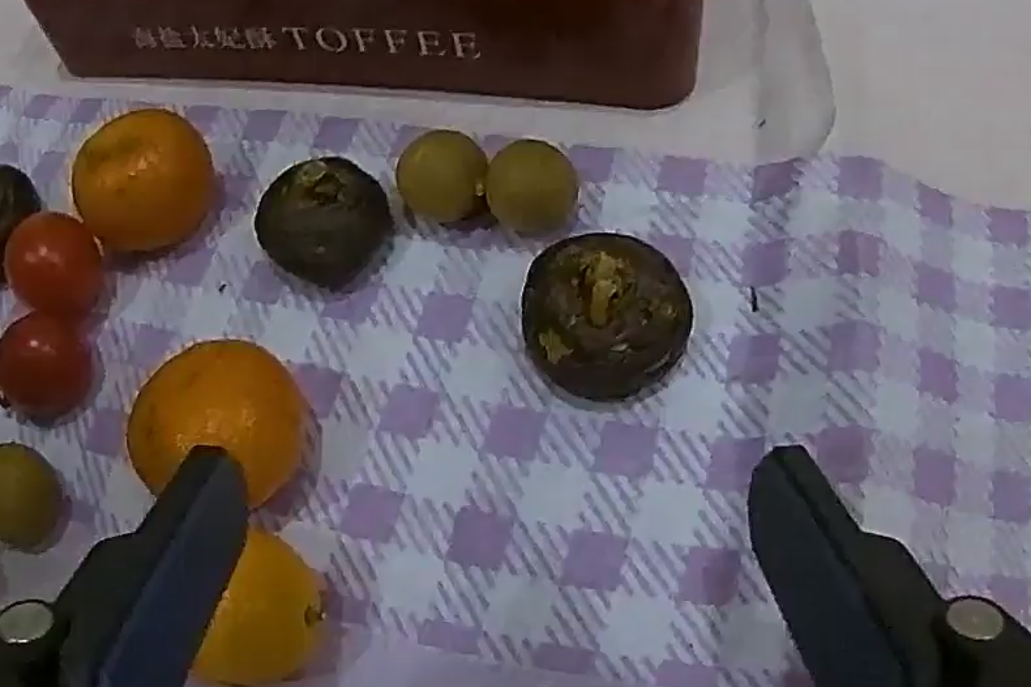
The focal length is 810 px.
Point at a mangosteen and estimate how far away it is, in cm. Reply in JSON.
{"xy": [607, 312], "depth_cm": 16.9}
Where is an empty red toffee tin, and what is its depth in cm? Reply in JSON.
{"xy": [369, 50], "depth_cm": 23.1}
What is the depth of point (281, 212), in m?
0.199
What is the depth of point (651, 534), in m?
0.165
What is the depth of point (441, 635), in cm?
15.8
